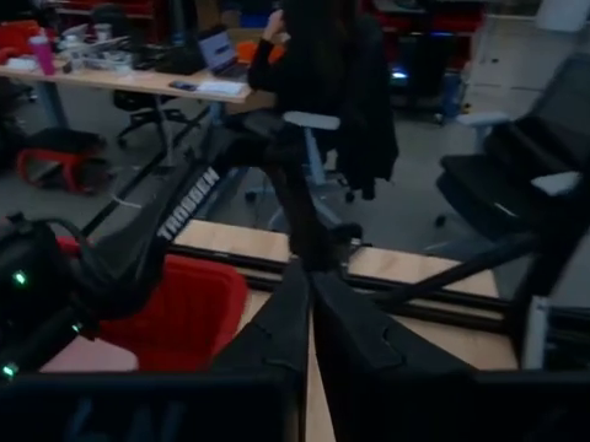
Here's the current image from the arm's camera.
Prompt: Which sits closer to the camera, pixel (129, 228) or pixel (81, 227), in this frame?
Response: pixel (129, 228)

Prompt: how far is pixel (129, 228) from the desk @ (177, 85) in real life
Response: 5.7 feet

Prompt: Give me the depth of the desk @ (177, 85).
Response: 6.4 feet

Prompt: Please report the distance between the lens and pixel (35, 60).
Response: 7.0 feet

